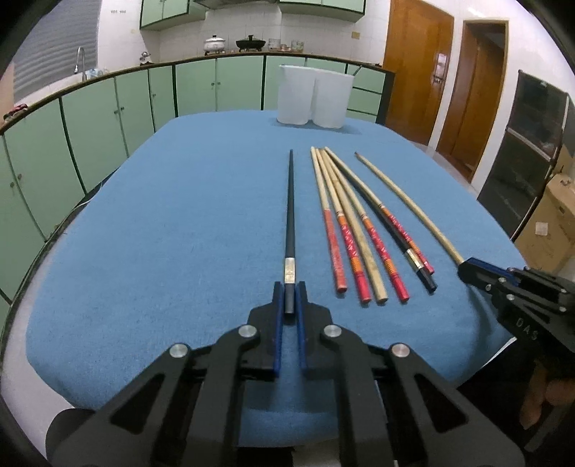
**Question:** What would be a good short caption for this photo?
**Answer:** Colourful chopsticks on a blue table

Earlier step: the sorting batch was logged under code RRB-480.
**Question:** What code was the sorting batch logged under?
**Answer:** The sorting batch was logged under code RRB-480.

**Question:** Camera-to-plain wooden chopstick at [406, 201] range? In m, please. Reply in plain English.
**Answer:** About 0.225 meters.

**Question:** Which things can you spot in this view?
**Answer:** I can see chopstick-like sticks, a blue table, white containers, green cabinets, brown doors and black gripper parts.

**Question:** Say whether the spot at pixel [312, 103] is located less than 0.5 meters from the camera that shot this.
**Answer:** Yes

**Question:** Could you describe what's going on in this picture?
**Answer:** A group of thin sticks in red, black and wood tones lies on a blue tabletop, with black gripper parts reaching in from the bottom and right edges. White containers stand at the far end of the table. Behind it are pale green cabinets and brown doors.

